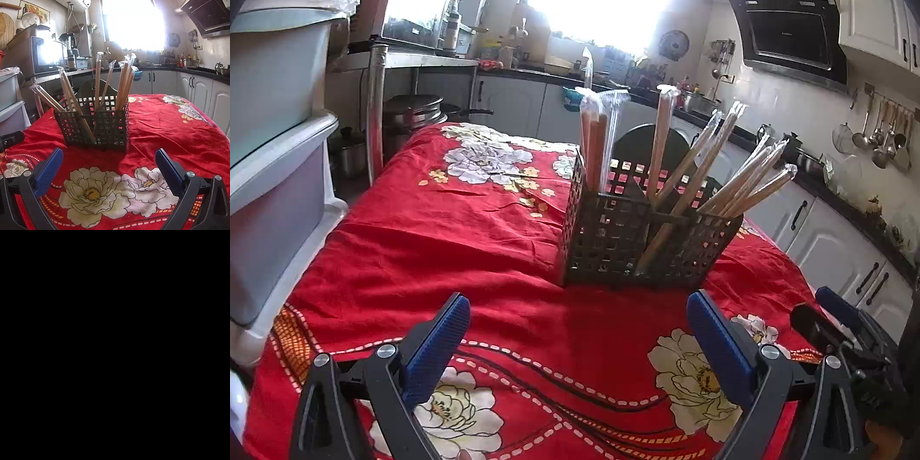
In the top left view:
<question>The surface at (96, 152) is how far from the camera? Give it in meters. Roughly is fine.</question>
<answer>0.26 m</answer>
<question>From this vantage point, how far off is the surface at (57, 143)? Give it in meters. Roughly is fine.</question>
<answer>0.30 m</answer>
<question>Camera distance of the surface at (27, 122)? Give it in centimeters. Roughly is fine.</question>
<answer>52 cm</answer>
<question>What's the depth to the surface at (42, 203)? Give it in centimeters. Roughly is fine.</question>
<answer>13 cm</answer>
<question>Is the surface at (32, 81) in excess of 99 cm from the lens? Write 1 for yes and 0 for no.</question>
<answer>0</answer>
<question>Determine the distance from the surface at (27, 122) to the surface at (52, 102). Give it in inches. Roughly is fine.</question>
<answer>18 in</answer>
